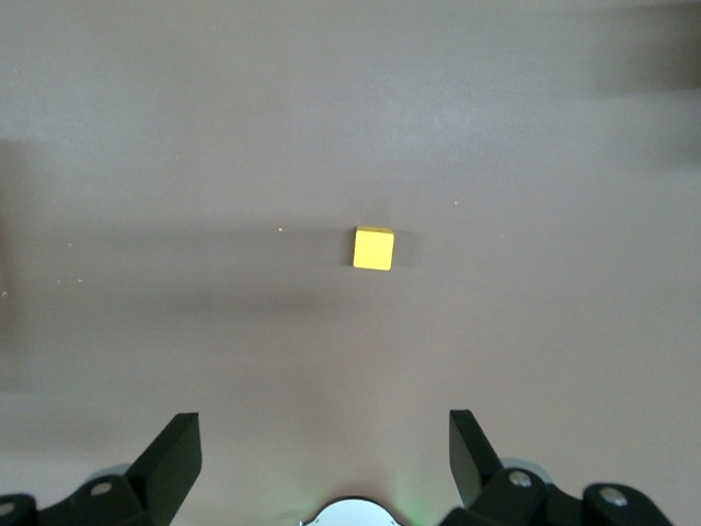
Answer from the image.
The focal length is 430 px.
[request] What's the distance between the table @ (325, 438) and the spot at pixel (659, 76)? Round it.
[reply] ~70 cm
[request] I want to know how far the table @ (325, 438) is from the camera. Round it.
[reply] ~69 cm
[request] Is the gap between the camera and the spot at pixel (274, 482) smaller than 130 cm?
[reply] yes
